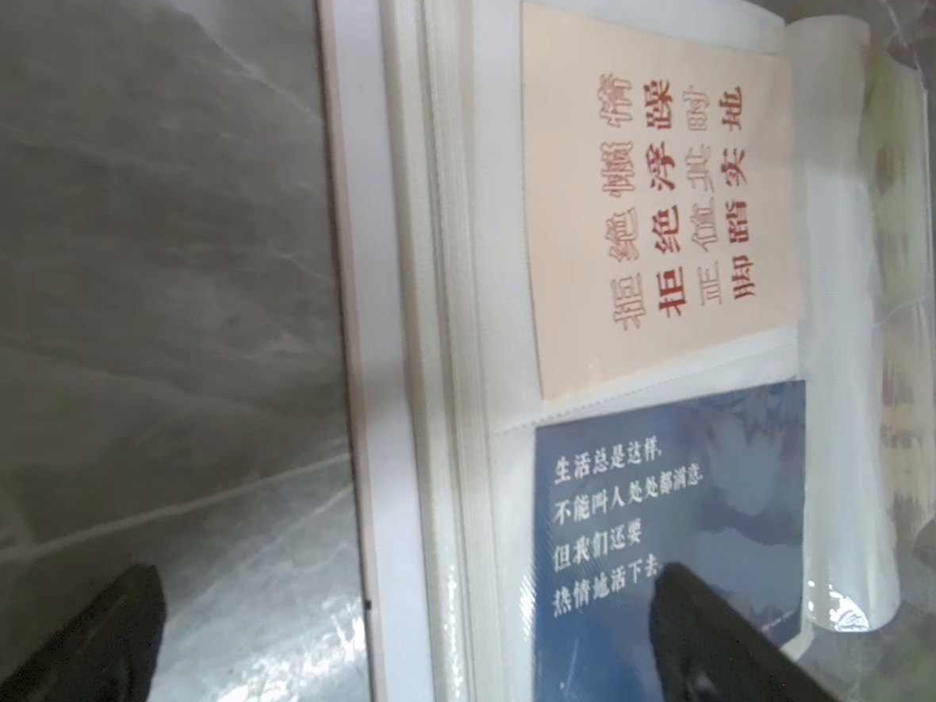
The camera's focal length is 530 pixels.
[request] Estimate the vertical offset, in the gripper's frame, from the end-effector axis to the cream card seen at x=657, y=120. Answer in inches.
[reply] 2.4 inches up
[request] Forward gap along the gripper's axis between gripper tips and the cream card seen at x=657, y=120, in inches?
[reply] 4.0 inches
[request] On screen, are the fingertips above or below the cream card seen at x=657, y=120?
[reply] below
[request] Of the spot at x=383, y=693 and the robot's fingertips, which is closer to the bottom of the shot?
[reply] the spot at x=383, y=693
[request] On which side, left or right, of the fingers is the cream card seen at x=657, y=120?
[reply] right
